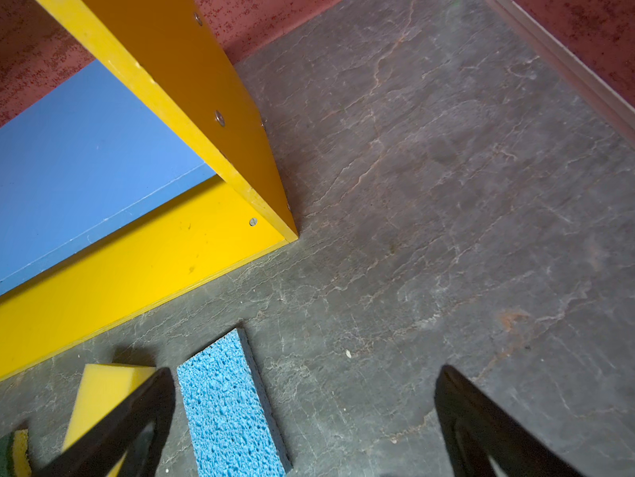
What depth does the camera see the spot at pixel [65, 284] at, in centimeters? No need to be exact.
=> 35 cm.
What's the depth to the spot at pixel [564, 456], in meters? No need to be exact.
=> 0.19 m.
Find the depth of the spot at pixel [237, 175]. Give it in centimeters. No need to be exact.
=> 18 cm.
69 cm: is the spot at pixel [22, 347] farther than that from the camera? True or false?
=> False.
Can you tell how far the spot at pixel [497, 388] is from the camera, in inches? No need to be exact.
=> 8 in.
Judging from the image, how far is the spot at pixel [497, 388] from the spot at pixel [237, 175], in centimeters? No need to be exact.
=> 24 cm.
